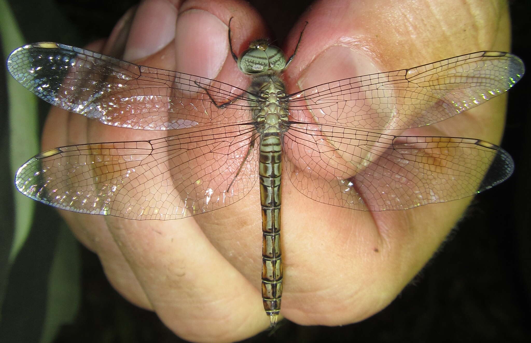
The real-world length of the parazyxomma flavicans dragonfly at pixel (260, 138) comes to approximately 0.07 meters.
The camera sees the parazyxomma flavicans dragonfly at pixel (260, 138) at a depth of 0.07 meters.
